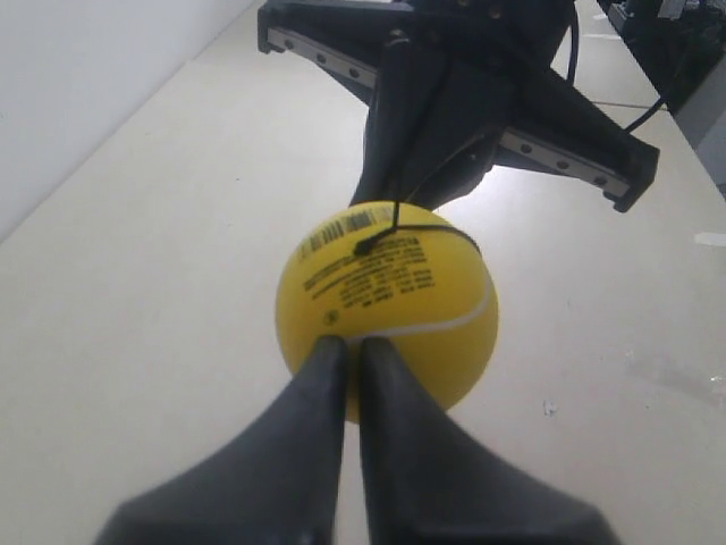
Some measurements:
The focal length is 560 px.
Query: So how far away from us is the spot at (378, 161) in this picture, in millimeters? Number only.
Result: 180
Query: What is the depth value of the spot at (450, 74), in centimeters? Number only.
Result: 19.0
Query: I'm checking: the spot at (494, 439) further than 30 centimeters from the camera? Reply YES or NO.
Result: YES
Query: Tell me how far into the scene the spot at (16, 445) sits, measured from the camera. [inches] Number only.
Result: 14.1
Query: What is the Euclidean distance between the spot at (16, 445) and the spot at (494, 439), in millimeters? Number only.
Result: 304
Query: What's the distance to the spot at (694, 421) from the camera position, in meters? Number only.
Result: 0.375
